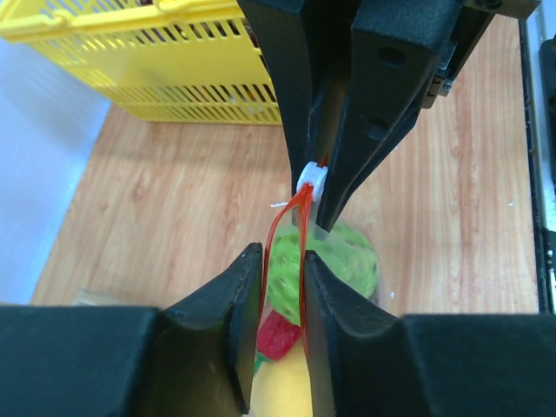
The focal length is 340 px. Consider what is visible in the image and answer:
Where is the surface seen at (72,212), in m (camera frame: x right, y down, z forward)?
(-0.379, 0.001, 0.604)

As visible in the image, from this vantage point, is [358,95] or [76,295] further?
[76,295]

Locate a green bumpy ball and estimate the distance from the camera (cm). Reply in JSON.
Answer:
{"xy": [352, 261], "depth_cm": 19.5}

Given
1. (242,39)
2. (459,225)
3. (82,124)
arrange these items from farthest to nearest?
(82,124) → (459,225) → (242,39)

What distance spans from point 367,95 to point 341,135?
23mm

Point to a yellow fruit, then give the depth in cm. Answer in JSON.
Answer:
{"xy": [282, 387], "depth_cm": 37.4}

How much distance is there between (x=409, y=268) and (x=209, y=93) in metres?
0.346

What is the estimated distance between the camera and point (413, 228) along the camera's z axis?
0.399 meters

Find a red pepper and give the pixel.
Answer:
[278, 334]

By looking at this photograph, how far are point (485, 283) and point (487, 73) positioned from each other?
0.280m

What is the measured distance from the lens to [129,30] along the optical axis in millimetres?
365

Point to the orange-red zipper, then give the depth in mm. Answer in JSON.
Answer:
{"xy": [302, 230], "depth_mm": 162}

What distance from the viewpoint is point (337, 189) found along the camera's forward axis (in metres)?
0.146

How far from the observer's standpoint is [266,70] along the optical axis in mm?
385

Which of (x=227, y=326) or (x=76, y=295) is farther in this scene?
(x=76, y=295)

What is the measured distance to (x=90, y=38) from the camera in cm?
39.6

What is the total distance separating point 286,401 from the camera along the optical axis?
1.207ft

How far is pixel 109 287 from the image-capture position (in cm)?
51.1

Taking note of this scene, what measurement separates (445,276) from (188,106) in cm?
42.3

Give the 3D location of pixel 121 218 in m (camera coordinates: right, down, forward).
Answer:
(-0.269, 0.011, 0.559)

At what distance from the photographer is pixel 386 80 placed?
0.311 ft
